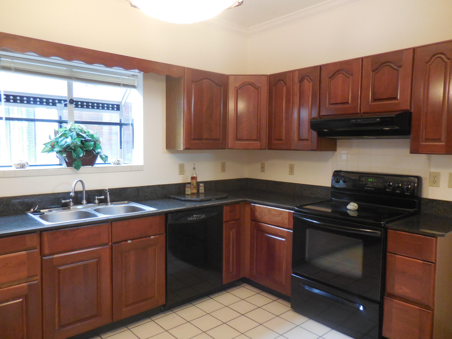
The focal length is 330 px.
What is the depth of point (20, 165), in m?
2.651
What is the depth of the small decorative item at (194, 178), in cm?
339.8
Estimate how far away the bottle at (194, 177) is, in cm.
339.8
